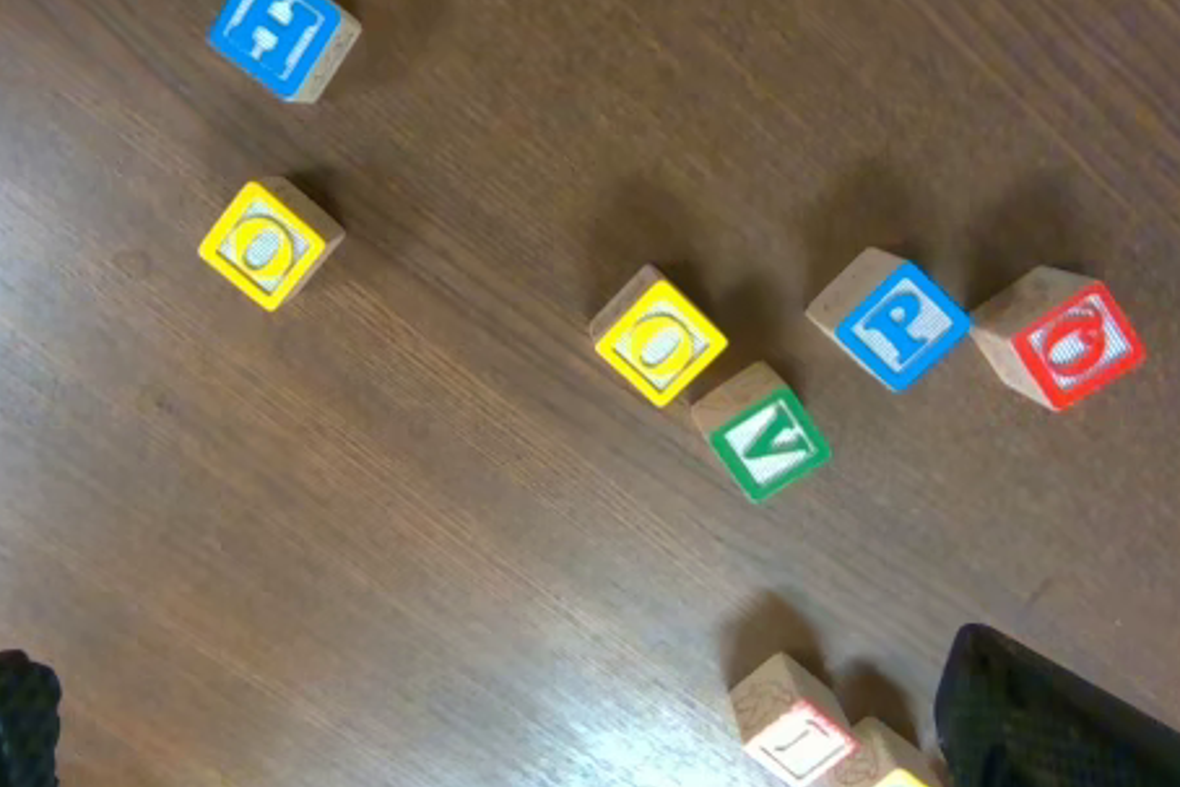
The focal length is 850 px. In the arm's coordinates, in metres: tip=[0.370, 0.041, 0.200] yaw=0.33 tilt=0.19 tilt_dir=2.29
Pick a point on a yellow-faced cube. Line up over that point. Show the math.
Yellow-faced cube: pixel (271, 240)
Going straight down, the gripper lands at: (512, 324)
Offset right in the picture ≈ -0.076 m
Offset up in the picture ≈ 0.032 m
Picture right, in the arm's axes = (cos(yaw), sin(yaw)) = (cos(0.33), sin(0.33)) = (0.946, 0.324)
Picture up, in the arm's axes = (-sin(yaw), cos(yaw)) = (-0.324, 0.946)
Move = offset right · picture right + offset up · picture up = -0.076 · (0.946, 0.324) + 0.032 · (-0.324, 0.946) = (-0.082, 0.006) m
New position = tip + move = (0.370, 0.041) + (-0.082, 0.006) = (0.288, 0.047) m
Distance to move = √((-0.082)² + 0.006²) = 0.082 m
Already lined up (within 0.02 m)? 0.082 ≥ 0.02, so no
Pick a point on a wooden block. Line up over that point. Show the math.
Wooden block: pixel (658, 341)
Going straight down, the gripper lands at: (512, 324)
Offset right in the picture ≈ 0.046 m
Offset up in the picture ≈ 0.002 m
Picture right, in the arm's axes = (cos(yaw), sin(yaw)) = (cos(0.33), sin(0.33)) = (0.946, 0.324)
Picture up, in the arm's axes = (-sin(yaw), cos(yaw)) = (-0.324, 0.946)
Move = offset right · picture right + offset up · picture up = 0.046 · (0.946, 0.324) + 0.002 · (-0.324, 0.946) = (0.043, 0.017) m
New position = tip + move = (0.370, 0.041) + (0.043, 0.017) = (0.413, 0.058) m
Distance to move = √(0.043² + 0.017²) = 0.046 m
Already lined up (within 0.02 m)? 0.046 ≥ 0.02, so no
